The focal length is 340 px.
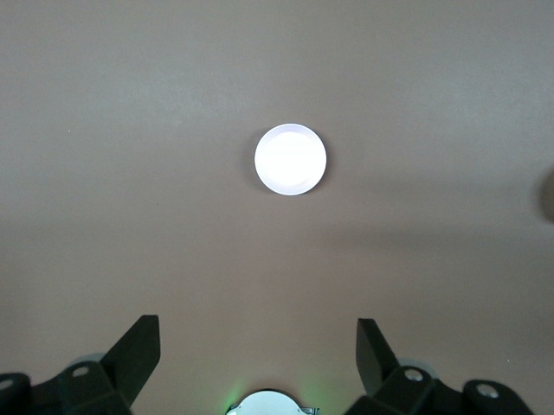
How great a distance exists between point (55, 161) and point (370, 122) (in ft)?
1.922

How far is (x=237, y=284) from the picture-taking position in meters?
0.657

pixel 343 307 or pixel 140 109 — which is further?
pixel 343 307

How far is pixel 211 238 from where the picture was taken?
641mm

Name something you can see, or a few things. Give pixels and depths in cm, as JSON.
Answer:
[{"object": "pink bowl", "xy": [290, 159], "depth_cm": 60.3}]

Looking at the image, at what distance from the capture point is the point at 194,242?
645 mm

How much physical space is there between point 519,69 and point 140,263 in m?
0.763

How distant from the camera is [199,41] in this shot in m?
0.572

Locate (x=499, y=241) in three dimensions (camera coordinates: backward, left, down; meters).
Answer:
(-0.613, -0.406, 0.056)

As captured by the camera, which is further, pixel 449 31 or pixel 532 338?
pixel 532 338

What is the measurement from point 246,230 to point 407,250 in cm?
30.4

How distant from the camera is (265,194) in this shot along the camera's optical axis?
0.620 metres

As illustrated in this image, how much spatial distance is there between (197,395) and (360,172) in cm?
57.5

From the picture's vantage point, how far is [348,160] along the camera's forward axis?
1.971 ft

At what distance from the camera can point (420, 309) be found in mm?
646

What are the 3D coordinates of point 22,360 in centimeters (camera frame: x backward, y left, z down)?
(-71.6, 55.2, 32.1)

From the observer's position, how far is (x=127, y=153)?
617 millimetres
